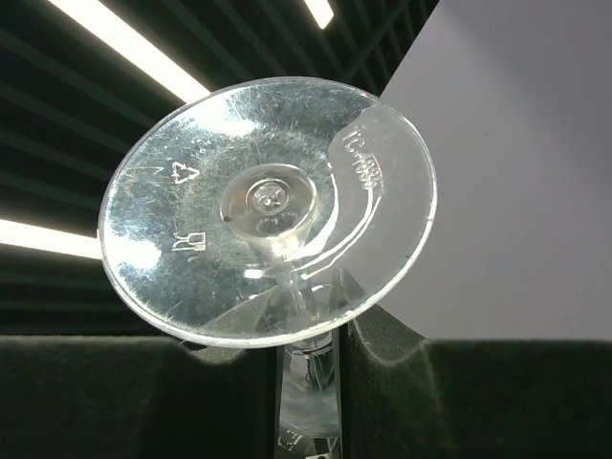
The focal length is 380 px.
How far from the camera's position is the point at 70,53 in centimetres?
120.4

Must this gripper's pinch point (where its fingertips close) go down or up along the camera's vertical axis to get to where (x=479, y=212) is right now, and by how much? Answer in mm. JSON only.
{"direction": "up", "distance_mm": 52}

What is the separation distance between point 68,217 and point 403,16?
217.3 centimetres

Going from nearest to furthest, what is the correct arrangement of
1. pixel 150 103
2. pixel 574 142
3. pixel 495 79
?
pixel 574 142 < pixel 495 79 < pixel 150 103

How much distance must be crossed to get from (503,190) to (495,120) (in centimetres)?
12.0

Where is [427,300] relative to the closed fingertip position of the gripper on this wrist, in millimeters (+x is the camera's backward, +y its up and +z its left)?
(-488, -97, -198)

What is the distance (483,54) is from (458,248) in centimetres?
33.4

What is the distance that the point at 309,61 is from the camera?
2.04 meters

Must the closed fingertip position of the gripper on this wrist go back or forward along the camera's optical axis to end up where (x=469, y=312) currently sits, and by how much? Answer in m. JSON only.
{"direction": "forward", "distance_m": 0.452}

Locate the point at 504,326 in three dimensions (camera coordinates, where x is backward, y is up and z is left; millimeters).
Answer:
(-574, -142, -296)

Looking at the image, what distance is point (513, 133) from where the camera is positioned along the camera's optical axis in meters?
0.60

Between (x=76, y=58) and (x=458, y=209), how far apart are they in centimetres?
130.6

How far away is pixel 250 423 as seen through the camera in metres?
0.07

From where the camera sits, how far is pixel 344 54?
2203mm

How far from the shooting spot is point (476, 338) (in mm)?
592

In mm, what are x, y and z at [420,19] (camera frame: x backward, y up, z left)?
(-2457, 1420, -713)

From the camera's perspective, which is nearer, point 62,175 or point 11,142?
point 11,142

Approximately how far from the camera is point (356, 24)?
2.11 m

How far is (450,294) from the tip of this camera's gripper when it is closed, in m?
0.53

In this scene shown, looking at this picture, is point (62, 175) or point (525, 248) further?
point (62, 175)

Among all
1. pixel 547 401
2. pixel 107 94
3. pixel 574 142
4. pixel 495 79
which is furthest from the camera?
pixel 107 94

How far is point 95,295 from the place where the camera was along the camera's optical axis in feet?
6.17

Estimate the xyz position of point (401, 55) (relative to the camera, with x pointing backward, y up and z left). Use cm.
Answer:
(-258.5, 123.7, -61.5)

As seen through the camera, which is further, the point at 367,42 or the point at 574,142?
the point at 367,42

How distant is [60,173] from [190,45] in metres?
0.73

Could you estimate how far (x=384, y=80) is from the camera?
2.65m

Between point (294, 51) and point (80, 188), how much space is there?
1210 millimetres
